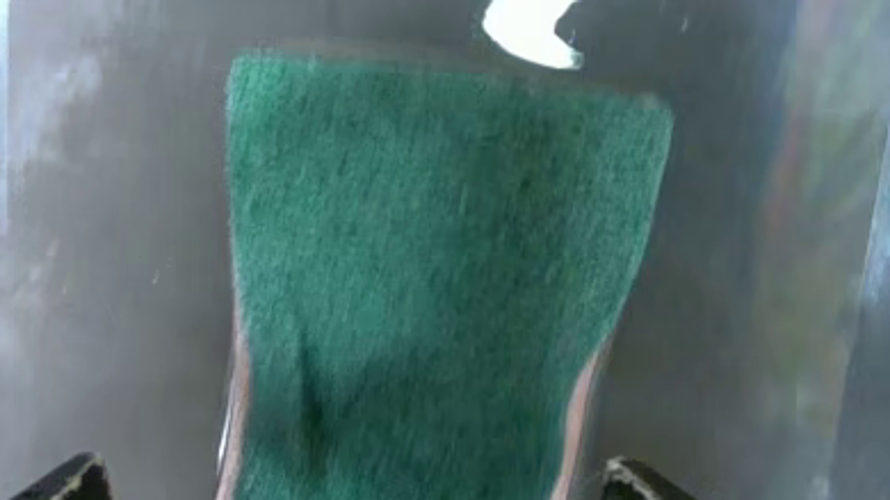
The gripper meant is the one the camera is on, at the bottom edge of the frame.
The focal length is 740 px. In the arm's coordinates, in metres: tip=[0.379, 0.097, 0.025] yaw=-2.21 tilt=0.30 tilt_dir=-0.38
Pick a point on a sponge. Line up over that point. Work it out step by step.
Sponge: pixel (427, 320)
Spot straight below the gripper: (350, 493)
Error right in the image ≈ 0.009 m
Error up in the image ≈ 0.023 m
Image right, in the arm's axes = (cos(yaw), sin(yaw)) = (cos(-2.21), sin(-2.21)) = (-0.597, -0.803)
Image up, in the arm's axes = (-sin(yaw), cos(yaw)) = (0.803, -0.597)
Move = error right · image right + error up · image up = 0.009 · (-0.597, -0.803) + 0.023 · (0.803, -0.597) = (0.013, -0.021) m
Target = tip + move = (0.379, 0.097) + (0.013, -0.021) = (0.392, 0.076) m
Length of the move = √(0.013² + (-0.021)²) = 0.025 m
Already lined up (within 0.02 m)? 0.025 ≥ 0.02, so no
